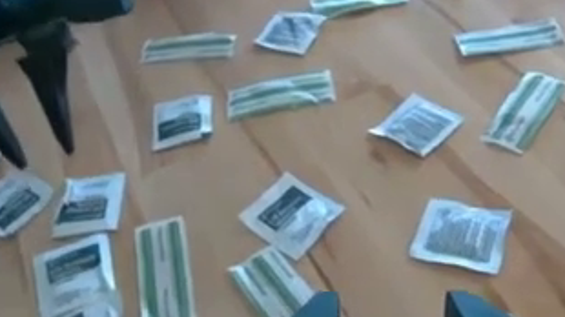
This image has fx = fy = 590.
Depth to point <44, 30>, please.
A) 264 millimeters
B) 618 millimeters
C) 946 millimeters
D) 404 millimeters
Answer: D)
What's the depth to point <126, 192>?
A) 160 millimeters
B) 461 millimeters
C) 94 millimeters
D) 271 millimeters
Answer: B)
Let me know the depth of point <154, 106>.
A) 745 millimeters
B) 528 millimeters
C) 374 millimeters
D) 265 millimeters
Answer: B)
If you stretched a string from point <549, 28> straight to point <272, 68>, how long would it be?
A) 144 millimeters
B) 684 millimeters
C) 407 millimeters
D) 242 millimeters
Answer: D)
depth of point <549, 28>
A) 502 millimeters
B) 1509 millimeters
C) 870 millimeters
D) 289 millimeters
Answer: A)
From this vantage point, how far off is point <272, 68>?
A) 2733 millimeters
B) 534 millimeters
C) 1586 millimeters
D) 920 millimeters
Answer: B)
